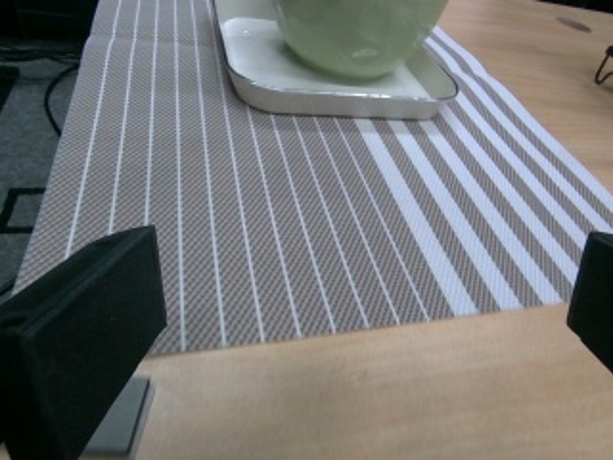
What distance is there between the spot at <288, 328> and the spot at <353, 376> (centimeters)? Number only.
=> 2.8
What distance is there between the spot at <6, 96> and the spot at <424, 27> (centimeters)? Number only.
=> 135.1
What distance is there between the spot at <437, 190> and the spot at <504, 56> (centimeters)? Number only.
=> 26.0
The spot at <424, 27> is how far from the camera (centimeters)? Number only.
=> 25.2
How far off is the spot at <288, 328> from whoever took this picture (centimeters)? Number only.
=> 14.8
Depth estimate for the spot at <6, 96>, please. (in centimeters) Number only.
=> 121.1
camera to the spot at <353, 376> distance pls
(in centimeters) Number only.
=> 13.9
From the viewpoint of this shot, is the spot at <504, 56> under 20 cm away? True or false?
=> false
